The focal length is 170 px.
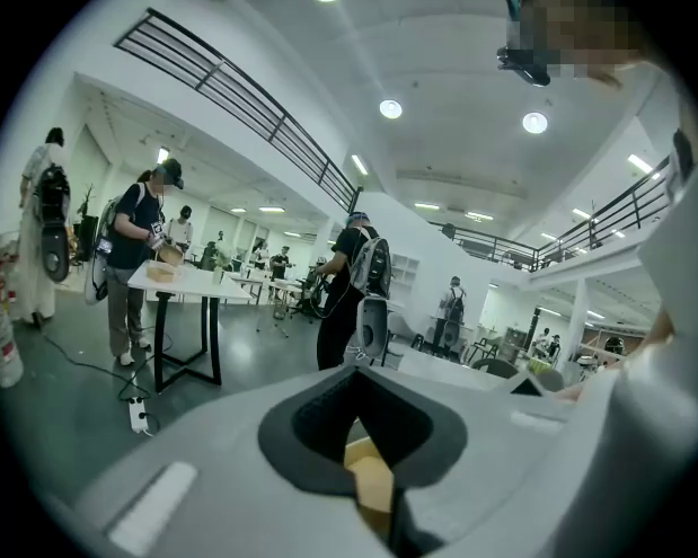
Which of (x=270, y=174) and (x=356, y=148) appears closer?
(x=270, y=174)

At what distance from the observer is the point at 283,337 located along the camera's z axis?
6.961 feet

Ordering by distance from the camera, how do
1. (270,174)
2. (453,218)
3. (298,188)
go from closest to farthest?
(270,174)
(298,188)
(453,218)

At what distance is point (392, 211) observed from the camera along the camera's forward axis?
13.858 feet

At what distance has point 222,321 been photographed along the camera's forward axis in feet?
6.21

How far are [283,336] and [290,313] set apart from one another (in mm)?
920

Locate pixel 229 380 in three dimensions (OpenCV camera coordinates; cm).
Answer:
(-91.9, 77.0, 103.6)

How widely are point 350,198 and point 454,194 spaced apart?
15.003ft

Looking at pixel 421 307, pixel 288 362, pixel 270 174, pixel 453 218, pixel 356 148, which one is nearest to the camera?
pixel 288 362

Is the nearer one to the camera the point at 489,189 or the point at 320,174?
the point at 320,174

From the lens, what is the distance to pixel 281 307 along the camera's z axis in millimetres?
2701

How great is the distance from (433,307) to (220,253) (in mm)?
3788

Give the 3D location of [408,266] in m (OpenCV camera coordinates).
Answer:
(1.386, -0.292, 3.818)

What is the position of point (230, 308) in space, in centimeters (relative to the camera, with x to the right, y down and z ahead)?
(-188.9, 46.0, 240.0)

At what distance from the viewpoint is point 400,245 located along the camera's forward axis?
157.30 inches

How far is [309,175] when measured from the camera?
3.31 meters

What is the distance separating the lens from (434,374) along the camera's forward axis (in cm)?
66.6

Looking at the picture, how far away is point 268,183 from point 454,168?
586.4 cm

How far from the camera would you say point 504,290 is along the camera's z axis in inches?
178.63

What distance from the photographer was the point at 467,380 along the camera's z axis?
0.66 meters

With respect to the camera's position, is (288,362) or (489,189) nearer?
(288,362)

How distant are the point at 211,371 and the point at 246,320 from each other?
1.23 meters

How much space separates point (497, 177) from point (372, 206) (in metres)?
4.47
